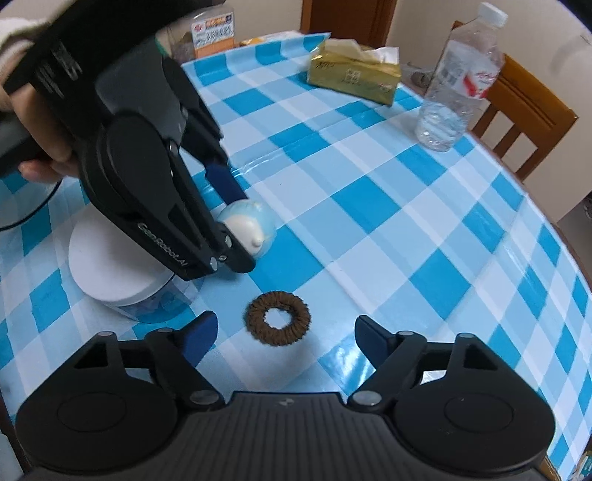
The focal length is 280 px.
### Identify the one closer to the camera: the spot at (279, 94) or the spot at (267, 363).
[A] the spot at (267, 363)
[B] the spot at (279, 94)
[A]

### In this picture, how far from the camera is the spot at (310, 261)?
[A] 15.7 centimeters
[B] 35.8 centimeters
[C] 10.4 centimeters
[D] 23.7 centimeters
[D]

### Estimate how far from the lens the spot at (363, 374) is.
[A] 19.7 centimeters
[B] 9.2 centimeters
[A]

